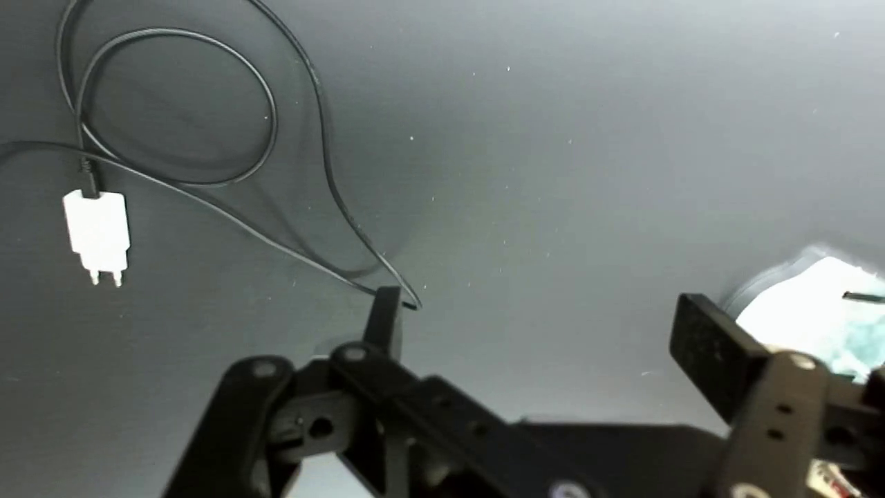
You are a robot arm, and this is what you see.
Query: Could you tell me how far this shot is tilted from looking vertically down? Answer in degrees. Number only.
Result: 29
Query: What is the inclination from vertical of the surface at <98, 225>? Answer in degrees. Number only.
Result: 84
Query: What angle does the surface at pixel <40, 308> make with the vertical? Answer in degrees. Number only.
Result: 90
